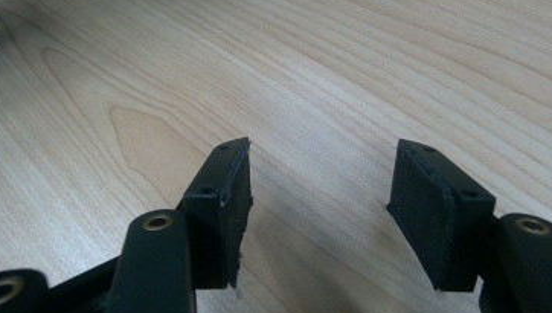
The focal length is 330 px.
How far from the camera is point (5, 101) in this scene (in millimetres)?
155

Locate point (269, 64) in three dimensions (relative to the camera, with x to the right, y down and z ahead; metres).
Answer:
(-0.003, -0.042, 0.151)

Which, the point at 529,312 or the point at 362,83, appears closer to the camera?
the point at 529,312

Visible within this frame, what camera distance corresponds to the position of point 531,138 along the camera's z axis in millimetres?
122

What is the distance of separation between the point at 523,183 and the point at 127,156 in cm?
15.0

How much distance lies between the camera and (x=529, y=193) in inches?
4.45

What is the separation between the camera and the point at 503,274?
0.06 m

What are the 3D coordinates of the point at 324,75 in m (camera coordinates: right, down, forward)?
(0.021, -0.036, 0.145)

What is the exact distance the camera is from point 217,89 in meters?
0.15

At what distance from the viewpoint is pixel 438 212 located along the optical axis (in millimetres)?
72

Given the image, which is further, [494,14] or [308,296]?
[494,14]

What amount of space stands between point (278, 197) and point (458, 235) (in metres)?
0.07

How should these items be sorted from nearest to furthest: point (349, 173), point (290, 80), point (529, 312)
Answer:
point (529, 312) → point (349, 173) → point (290, 80)

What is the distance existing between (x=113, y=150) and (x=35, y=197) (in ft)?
0.11

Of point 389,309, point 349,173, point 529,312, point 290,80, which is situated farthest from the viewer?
point 290,80

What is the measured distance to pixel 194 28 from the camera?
0.17 meters

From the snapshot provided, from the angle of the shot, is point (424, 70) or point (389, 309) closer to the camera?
point (389, 309)

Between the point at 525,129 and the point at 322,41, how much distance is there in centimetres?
9.2

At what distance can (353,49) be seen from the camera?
0.15m

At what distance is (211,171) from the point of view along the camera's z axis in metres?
0.08

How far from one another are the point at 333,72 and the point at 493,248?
10.0cm

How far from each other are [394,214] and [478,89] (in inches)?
2.70

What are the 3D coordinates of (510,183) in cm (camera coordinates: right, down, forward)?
(8.4, 1.0, 11.5)
